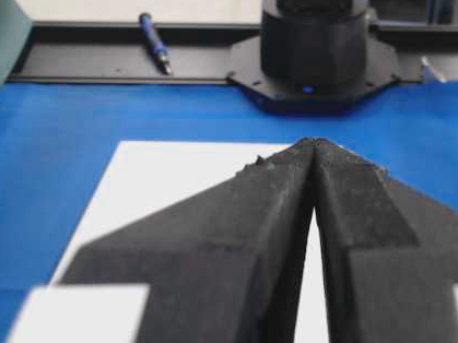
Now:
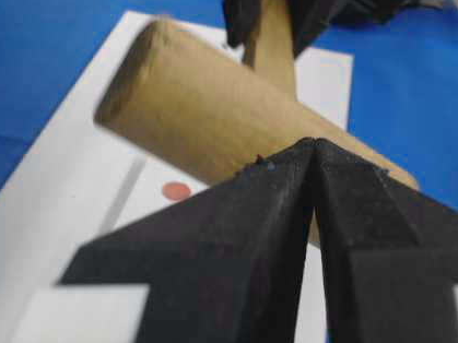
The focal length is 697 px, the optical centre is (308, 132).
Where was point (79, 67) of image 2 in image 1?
[81, 205]
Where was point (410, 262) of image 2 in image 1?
on the gripper
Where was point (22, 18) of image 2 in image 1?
[23, 165]
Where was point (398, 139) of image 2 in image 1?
hidden
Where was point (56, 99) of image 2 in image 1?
[62, 242]
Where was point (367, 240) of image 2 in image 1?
on the gripper
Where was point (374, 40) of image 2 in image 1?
[362, 125]
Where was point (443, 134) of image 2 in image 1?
hidden
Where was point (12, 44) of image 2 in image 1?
[16, 193]
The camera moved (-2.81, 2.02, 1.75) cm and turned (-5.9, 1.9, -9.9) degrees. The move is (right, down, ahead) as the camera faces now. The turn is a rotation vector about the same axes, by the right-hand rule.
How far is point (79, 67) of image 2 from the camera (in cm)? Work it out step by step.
In image 1: (81, 205)
Lens distortion: small
Corrected for the turn = (81, 205) rotated by (5.9, -1.9, 9.9) degrees = (53, 91)
Parallax in x = 53 - 79 = -26 px
Pixels from centre = 53 - 308 = -255 px
Depth = (focal length × move right - pixels from centre × move ahead) / parallax = (697 × (-2.81) - (-255) × 1.75) / (-26) = (-1958.57 - (-446.25)) / (-26) = -1512.32 / (-26) = 58.2 cm
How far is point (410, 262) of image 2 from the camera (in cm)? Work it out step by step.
In image 1: it moves with the camera, so can't triangulate
Depth by eye ≈ 7.8 cm
